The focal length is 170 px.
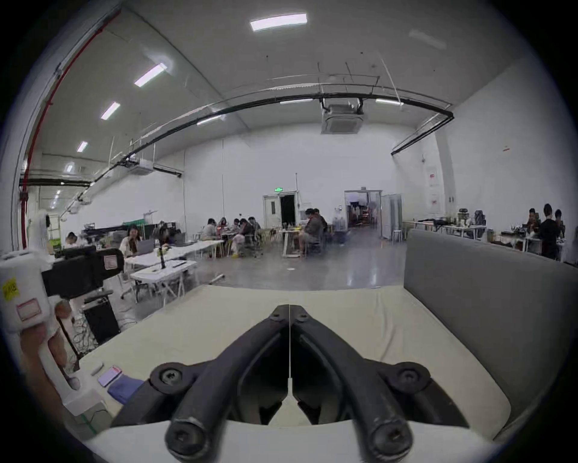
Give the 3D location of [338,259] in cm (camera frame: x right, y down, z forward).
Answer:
(122.3, 68.6, 411.9)

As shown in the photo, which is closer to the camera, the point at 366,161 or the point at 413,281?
the point at 413,281

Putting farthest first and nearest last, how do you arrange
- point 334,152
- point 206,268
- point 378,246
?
1. point 334,152
2. point 378,246
3. point 206,268

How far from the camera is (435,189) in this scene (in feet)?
17.338

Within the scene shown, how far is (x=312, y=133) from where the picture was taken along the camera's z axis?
6578mm

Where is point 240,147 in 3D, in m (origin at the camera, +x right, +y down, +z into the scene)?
(-2.229, -3.910, 7.130)

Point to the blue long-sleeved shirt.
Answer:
(125, 388)

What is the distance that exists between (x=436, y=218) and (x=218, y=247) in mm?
8406

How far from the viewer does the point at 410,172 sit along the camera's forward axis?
19.737 feet

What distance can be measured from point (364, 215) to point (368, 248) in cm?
253.2

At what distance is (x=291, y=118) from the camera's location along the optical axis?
6.169m

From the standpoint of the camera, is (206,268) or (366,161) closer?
(206,268)

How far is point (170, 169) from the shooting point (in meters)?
6.958

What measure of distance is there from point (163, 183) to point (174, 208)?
6.327 feet

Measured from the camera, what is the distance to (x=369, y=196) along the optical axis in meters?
6.820

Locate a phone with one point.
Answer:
[110, 375]

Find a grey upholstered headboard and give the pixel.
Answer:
(488, 300)

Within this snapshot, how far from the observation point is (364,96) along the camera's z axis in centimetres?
264.8

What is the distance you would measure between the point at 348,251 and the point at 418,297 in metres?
3.972

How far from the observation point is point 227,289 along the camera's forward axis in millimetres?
1505
